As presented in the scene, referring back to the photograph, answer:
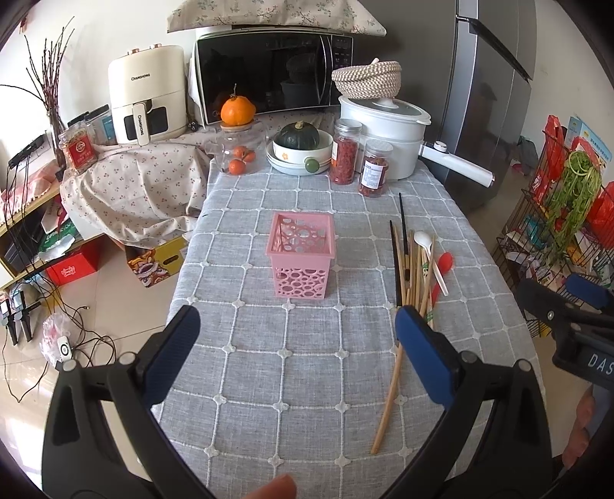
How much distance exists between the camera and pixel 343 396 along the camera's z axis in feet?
0.750

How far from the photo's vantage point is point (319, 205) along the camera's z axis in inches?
18.85

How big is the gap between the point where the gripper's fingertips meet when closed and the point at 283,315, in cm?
19.3

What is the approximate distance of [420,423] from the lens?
18.8 centimetres

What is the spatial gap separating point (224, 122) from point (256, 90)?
0.139 meters

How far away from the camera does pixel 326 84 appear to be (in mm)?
579

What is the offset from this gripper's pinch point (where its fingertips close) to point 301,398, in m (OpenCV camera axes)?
(0.005, 0.146, 0.098)

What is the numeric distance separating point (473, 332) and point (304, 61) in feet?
2.385

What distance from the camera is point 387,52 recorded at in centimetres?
58.2

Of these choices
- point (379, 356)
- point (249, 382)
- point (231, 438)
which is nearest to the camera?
point (231, 438)

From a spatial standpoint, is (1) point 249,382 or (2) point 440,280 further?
(2) point 440,280

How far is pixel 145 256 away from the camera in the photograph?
0.616 m

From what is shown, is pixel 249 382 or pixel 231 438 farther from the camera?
pixel 249 382

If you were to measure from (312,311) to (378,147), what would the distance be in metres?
0.335

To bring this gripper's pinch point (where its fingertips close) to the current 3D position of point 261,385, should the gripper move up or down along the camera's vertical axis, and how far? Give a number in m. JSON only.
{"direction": "down", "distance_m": 0.135}

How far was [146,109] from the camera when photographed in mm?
428

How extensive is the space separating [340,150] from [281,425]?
496 mm

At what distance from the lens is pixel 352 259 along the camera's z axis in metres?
0.380

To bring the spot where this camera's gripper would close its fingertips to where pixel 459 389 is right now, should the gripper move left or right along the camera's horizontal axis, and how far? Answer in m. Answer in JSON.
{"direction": "right", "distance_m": 0.052}

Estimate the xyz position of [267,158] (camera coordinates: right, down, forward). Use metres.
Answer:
(-0.073, -0.206, 0.558)

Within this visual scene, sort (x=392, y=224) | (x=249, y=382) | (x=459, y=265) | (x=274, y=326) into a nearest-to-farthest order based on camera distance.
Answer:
(x=249, y=382) → (x=274, y=326) → (x=459, y=265) → (x=392, y=224)

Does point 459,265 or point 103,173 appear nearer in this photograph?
point 459,265

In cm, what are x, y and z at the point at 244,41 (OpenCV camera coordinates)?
(-12.9, -49.1, 41.4)

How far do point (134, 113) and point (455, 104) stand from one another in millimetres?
853

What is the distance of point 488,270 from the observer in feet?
1.128

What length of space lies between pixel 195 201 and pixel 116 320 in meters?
0.496

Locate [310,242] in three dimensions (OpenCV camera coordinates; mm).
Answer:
(19, 2, 337)
